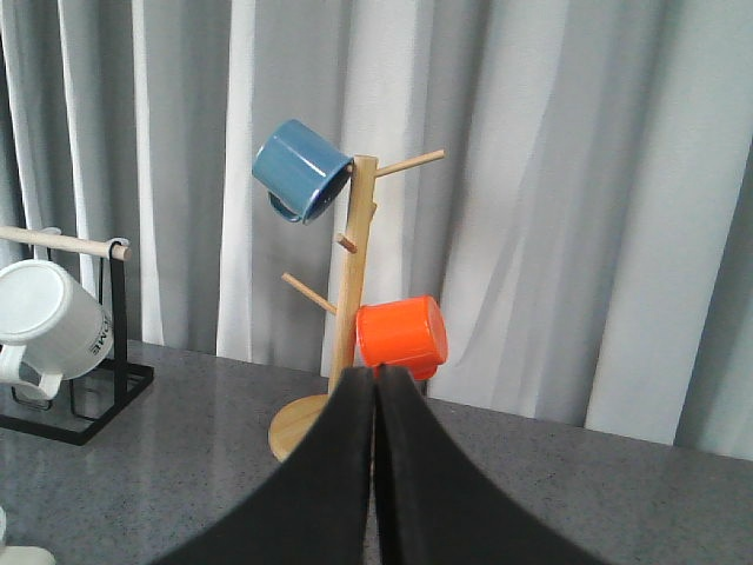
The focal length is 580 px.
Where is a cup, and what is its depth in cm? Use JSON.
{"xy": [55, 330], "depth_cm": 49.0}
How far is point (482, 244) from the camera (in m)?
0.623
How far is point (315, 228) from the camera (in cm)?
69.6
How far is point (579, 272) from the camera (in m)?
0.640
